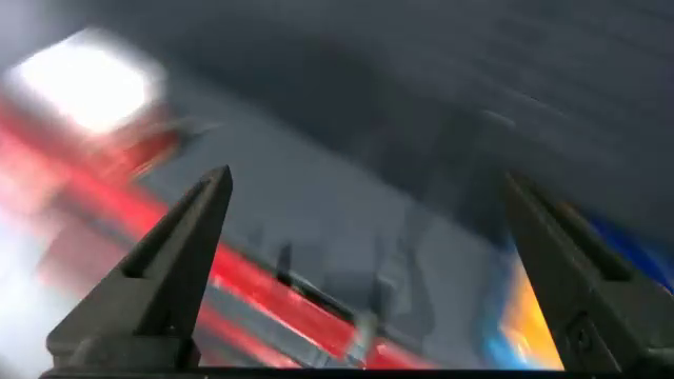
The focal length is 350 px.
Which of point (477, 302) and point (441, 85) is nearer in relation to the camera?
point (477, 302)

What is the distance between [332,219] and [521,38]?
0.840ft

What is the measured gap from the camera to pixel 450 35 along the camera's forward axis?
0.37 m

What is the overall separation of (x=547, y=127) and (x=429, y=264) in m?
0.22

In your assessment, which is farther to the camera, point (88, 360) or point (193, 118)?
point (193, 118)

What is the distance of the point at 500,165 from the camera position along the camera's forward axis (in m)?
0.37

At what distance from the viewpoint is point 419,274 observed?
29.9cm

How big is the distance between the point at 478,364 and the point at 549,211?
215 mm

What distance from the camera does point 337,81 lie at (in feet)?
1.35

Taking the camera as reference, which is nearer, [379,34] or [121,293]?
[121,293]

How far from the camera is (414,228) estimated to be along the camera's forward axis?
1.053ft

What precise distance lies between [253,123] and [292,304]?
0.19 meters

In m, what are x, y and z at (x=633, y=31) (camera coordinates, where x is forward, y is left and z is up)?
(0.298, -0.253, 0.136)

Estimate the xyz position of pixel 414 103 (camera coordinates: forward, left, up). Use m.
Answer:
(0.407, -0.090, 0.101)

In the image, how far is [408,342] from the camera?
269 mm

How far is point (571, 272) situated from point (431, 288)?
0.22m

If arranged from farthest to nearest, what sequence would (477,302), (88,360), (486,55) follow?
(486,55)
(477,302)
(88,360)

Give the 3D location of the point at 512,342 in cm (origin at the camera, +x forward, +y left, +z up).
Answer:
(23.0, -11.6, -10.1)

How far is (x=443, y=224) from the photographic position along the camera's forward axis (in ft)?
1.07

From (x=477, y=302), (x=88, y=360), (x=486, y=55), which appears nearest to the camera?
(x=88, y=360)

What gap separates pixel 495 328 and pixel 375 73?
308mm

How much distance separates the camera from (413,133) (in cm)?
38.2

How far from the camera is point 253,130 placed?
353 mm
